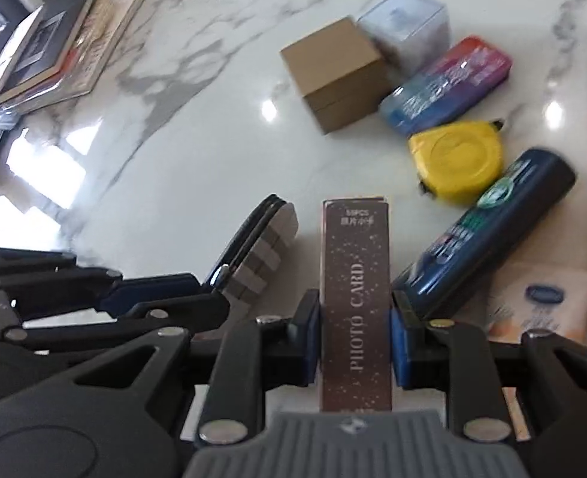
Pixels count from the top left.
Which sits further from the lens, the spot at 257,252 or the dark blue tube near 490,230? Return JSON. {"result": "spot at 257,252"}
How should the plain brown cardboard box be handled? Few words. Grip opposite sides gently; avoid crushing
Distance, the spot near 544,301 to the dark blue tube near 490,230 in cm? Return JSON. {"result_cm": 4.5}
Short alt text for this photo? Robot gripper above assorted items on marble
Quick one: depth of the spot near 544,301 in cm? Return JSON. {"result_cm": 18.7}
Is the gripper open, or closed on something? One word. Closed
